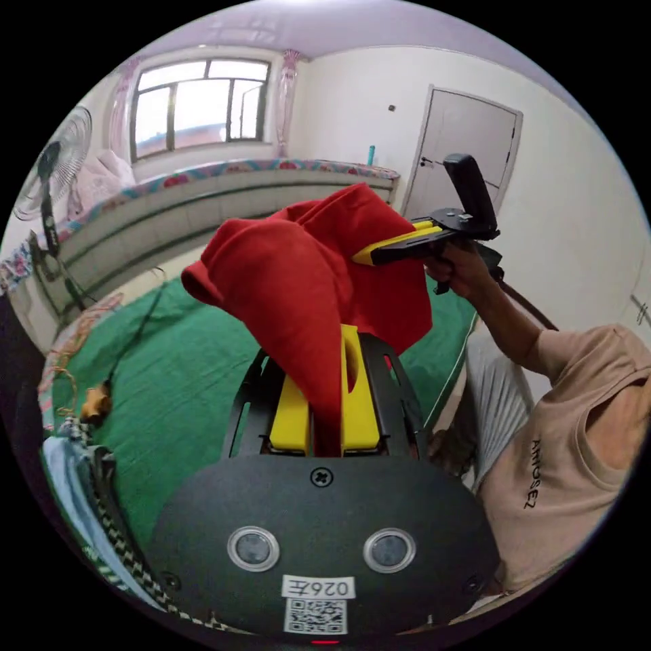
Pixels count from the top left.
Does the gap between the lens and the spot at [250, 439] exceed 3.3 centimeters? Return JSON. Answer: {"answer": true}
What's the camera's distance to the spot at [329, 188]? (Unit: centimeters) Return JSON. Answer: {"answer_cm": 149.7}
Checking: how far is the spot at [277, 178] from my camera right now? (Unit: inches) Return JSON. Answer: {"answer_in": 43.8}
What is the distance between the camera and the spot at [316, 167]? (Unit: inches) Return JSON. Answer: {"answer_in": 49.1}
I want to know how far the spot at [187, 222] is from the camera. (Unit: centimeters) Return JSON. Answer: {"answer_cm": 89.8}
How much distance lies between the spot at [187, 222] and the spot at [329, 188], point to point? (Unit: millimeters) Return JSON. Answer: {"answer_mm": 1256}
